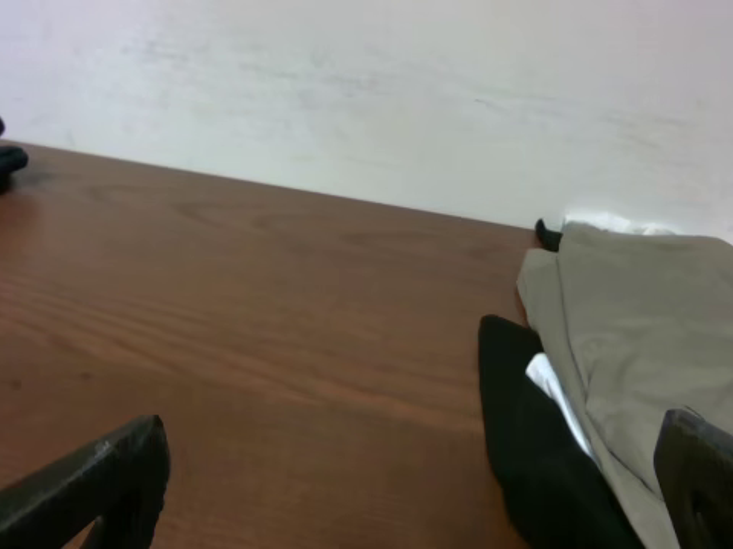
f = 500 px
Give the depth of the spot at pixel (636,452) relative to the camera. Answer in inches. A rough figure will do.
10 in.
what depth is the spot at pixel (154,441) at
Answer in inches. A rough figure will do.
4 in.
Measure the spot at pixel (636,452) to the spot at pixel (391,500), straight line. Answer in inches. A rough figure will do.
6 in.
how much deeper in the frame is the spot at pixel (190,102) than the spot at pixel (87,340)
Answer in inches. A rough figure will do.
10 in.
Report the depth value at the spot at pixel (55,328). Answer in inches. A rough figure will do.
15 in.
How far away does the spot at pixel (391,500) sit from the point where this was shot (inches)? A rough figure will do.
11 in.
Find the distance between the spot at pixel (571,511) and the camera. Answer in inches. A rough figure will do.
10 in.
